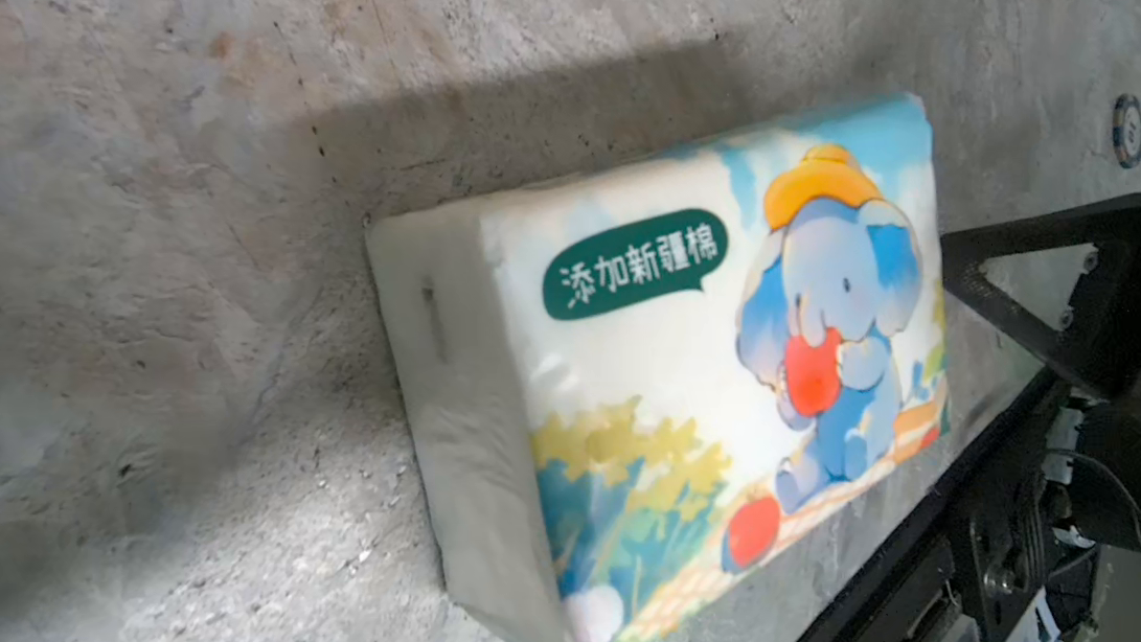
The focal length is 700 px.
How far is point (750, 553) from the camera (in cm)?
15.9
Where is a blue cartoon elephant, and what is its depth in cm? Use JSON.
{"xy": [836, 279], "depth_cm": 17.1}
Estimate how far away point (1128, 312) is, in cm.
24.3
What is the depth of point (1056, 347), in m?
0.251
